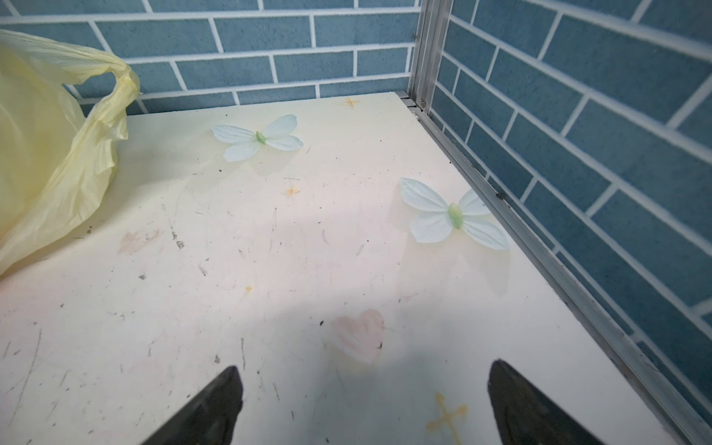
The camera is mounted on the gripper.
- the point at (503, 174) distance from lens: 32.2 centimeters
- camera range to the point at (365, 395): 14.6 centimeters
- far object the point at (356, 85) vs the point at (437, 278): The point at (356, 85)
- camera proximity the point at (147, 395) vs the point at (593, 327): The point at (147, 395)
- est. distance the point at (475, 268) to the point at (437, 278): 3.5 centimeters
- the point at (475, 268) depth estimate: 20.5 centimeters
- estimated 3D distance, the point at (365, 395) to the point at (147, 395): 12.5 centimeters
